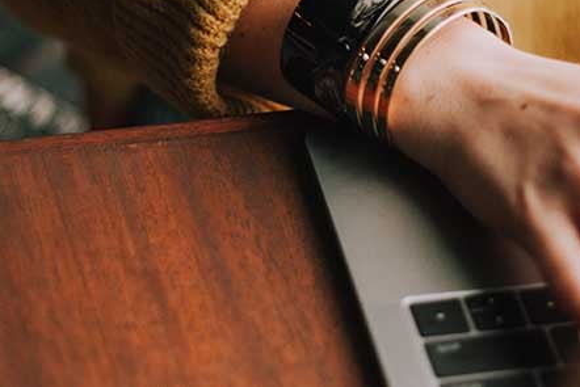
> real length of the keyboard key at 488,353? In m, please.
0.038 meters
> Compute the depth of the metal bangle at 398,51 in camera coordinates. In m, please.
0.623 meters
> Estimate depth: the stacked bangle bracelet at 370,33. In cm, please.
62.5 centimeters
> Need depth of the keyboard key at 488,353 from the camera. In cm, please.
55.0 centimeters
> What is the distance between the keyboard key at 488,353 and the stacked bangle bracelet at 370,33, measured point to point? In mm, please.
131 millimeters
